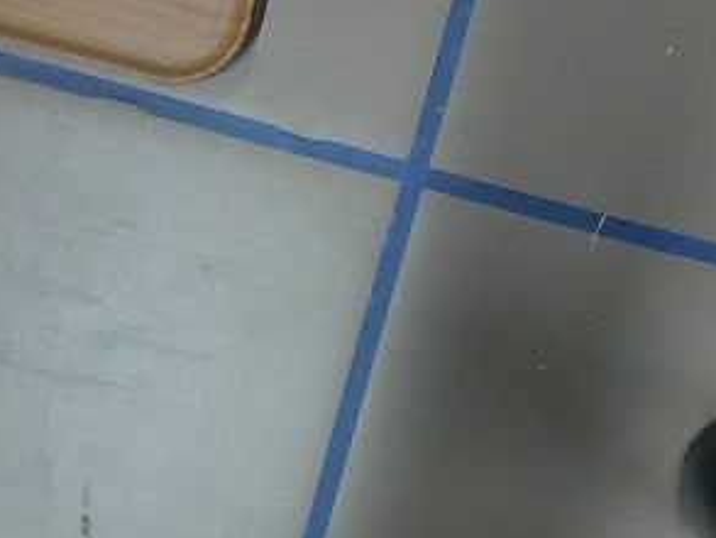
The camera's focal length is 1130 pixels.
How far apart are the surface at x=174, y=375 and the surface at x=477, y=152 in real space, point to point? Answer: Approx. 17.1 centimeters
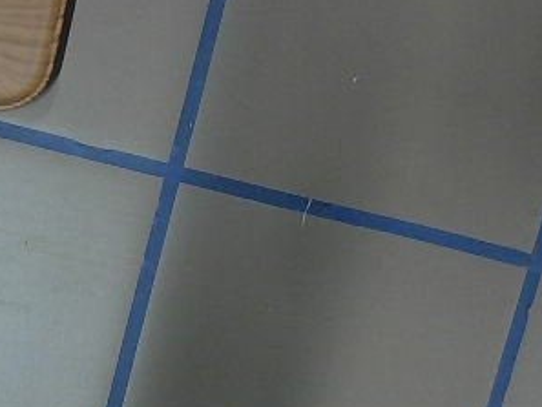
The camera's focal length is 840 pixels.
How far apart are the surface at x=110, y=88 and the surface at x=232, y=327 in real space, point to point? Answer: Approx. 16.9 centimeters
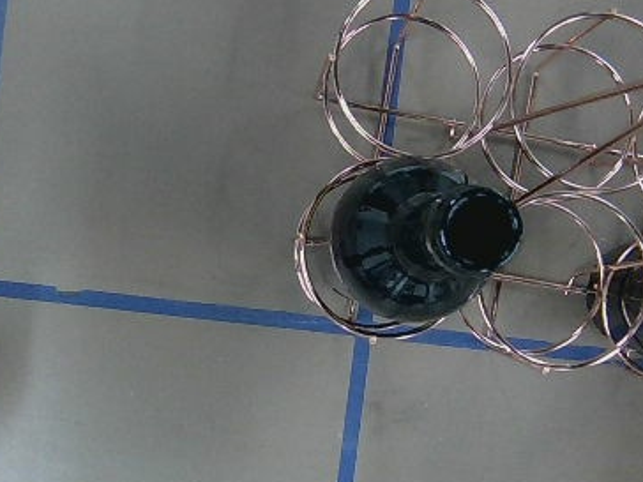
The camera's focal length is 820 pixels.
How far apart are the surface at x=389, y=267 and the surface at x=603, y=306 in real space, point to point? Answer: Approx. 19.0 centimeters
